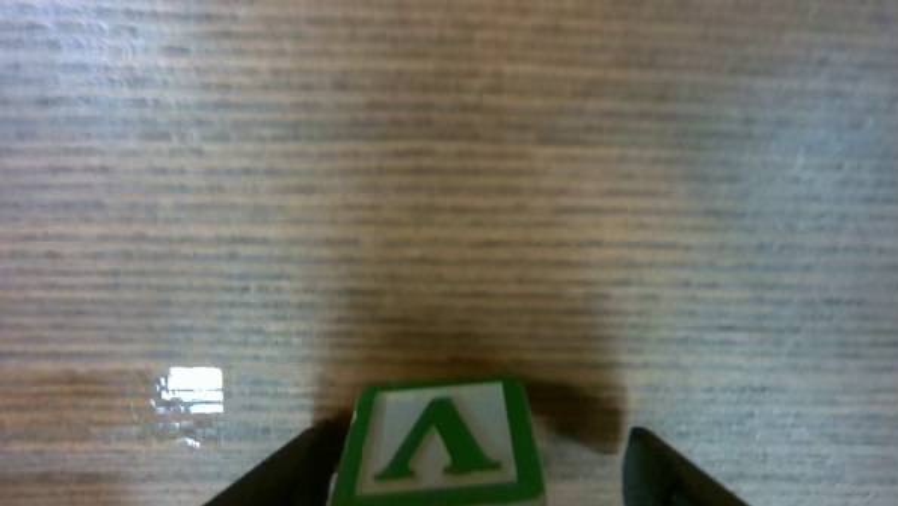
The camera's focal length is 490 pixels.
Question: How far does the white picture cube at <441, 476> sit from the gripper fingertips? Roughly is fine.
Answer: My estimate: 2cm.

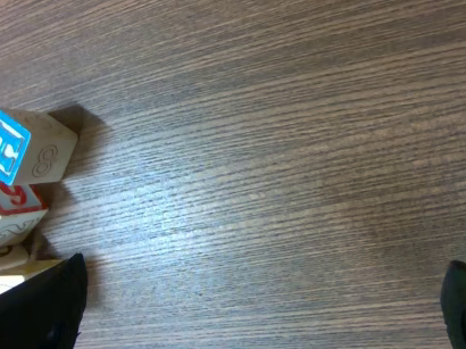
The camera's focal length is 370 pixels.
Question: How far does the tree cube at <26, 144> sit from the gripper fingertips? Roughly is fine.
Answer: My estimate: 15cm.

